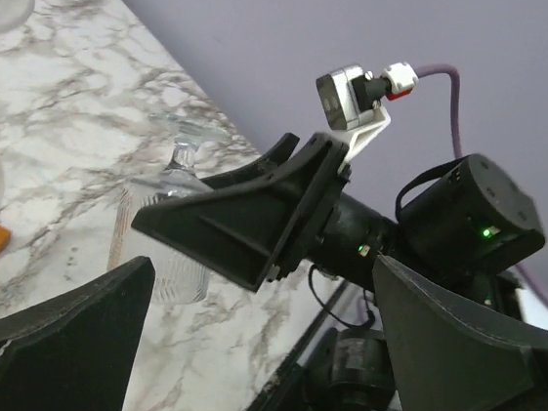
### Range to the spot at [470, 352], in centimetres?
7.4 centimetres

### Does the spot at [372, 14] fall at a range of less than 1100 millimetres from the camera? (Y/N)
Y

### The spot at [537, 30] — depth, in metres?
0.460 metres

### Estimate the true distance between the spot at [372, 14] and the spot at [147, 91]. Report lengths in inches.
14.8 inches

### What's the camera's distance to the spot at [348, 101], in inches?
9.7 inches

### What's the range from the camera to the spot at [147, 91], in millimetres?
646 millimetres

